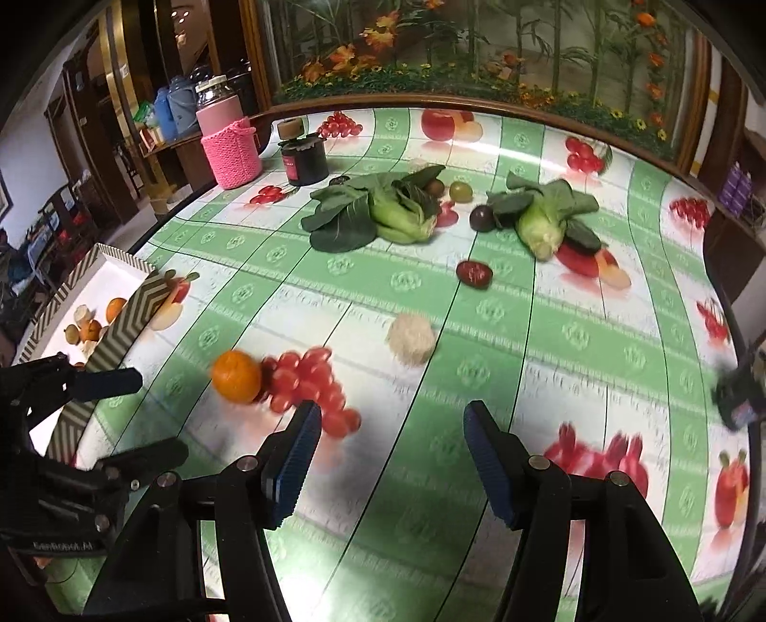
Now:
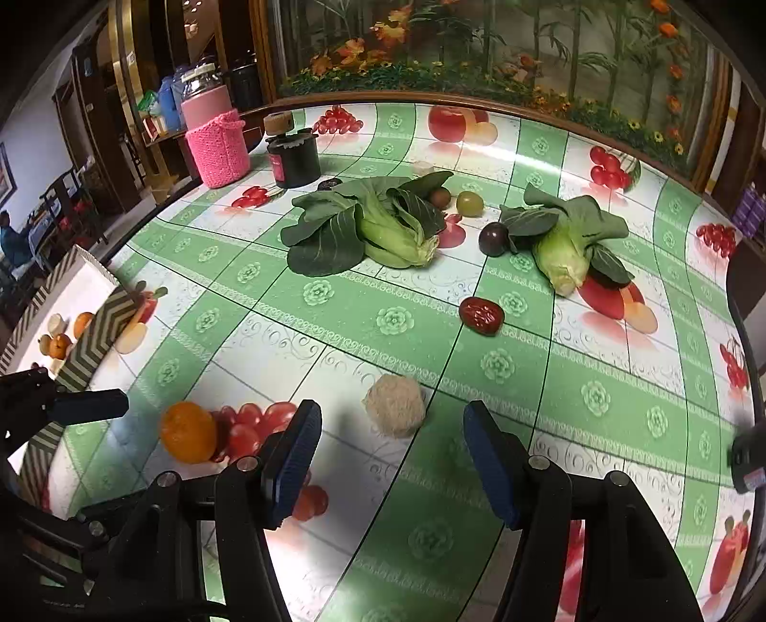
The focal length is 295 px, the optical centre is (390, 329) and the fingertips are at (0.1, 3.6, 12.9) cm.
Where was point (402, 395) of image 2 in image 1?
[417, 327]
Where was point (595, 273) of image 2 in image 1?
[570, 241]
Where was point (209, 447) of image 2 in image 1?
[254, 388]
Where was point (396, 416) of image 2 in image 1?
[413, 341]
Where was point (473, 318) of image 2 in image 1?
[468, 276]
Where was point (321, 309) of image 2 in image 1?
[344, 277]
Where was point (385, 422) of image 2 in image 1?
[405, 348]
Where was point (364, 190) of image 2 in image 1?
[372, 183]
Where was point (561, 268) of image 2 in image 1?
[538, 235]
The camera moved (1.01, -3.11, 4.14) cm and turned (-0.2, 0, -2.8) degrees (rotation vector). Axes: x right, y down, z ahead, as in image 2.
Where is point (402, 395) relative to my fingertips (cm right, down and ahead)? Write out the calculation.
Same point in image 1: (417, 327)
Lens distortion: small
With the camera's turn undone = (417, 327) rotated by (0.2, 0, 2.8) degrees = (417, 327)
Shift in y = 327 − 395 = -68 px
Pixels from centre = 327 − 329 = -2 px
Depth = (focal length × move down − pixels from centre × move ahead) / shift = (295 × (-3.11) − (-2) × 4.14) / (-68) = (-917.45 − (-8.28)) / (-68) = -909.17 / (-68) = 13.4 cm
Right of the camera = (x − centre x) × depth / focal length = (402 − 390) × 13.4 / 295 = 0.5 cm
Down from the camera = (y − centre y) × depth / focal length = (395 − 329) × 13.4 / 295 = 3.0 cm
Offset = (right, down, depth) − fingertips = (0.5, 3.0, 13.4) − (0.1, 3.6, 12.9) = (0.4, -0.6, 0.5) cm
Is that point where the fingertips would close? maybe
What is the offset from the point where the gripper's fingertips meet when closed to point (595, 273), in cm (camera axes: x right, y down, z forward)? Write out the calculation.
Same point in image 1: (570, 241)
Lens distortion: too large to triangulate
Estimated depth ≈ 19.9 cm
Right of the camera ≈ 17.0 cm
Down from the camera ≈ -4.6 cm
Offset = (right, down, depth) − fingertips = (17.0, -4.6, 19.9) − (0.1, 3.6, 12.9) = (16.9, -8.2, 7.0) cm
Is that point where the fingertips would close? no
